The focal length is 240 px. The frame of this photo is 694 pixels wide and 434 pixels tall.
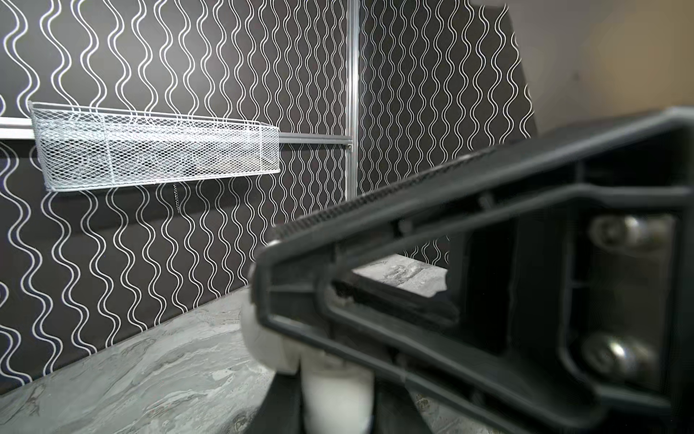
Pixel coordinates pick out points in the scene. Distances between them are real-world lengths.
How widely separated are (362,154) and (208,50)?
611mm

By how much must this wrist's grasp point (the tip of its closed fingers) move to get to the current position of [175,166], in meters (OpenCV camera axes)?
(-0.303, -0.113, 0.351)

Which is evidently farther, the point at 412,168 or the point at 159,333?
the point at 412,168

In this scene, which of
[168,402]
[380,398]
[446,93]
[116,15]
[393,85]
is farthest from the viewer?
[393,85]

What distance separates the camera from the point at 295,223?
0.07 metres

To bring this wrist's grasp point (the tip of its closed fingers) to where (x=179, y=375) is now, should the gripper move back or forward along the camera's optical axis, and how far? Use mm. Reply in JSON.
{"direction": "forward", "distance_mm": 327}

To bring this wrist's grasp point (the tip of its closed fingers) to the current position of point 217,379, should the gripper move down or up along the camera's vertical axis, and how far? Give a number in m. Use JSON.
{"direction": "down", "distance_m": 0.230}

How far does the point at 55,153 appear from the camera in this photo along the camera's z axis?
342 mm

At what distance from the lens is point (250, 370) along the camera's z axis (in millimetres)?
430

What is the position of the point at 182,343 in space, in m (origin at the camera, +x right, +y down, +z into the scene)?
(-0.318, 0.264, 0.487)

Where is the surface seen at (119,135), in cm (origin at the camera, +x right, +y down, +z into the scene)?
(-35.5, -10.0, 38.9)

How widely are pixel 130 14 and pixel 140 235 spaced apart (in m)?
0.42

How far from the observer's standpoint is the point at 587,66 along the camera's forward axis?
0.220ft

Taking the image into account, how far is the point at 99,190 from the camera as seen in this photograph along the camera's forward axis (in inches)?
18.73

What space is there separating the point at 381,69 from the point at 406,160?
1.065ft

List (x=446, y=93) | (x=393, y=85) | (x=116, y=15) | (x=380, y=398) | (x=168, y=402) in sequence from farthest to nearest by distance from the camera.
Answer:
1. (x=393, y=85)
2. (x=446, y=93)
3. (x=116, y=15)
4. (x=168, y=402)
5. (x=380, y=398)

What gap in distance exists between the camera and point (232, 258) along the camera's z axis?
700mm

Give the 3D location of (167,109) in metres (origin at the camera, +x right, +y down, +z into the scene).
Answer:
(-0.391, -0.197, 0.545)

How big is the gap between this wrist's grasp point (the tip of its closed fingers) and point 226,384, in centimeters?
43.1

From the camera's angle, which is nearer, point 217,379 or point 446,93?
point 217,379

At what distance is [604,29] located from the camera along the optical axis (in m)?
0.06

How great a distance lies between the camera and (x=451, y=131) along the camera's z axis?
2.489 ft

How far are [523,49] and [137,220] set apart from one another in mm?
676

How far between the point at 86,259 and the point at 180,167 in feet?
0.84

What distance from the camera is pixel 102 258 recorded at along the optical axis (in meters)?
0.49

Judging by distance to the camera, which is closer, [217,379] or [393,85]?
[217,379]

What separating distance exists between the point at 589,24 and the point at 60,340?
763mm
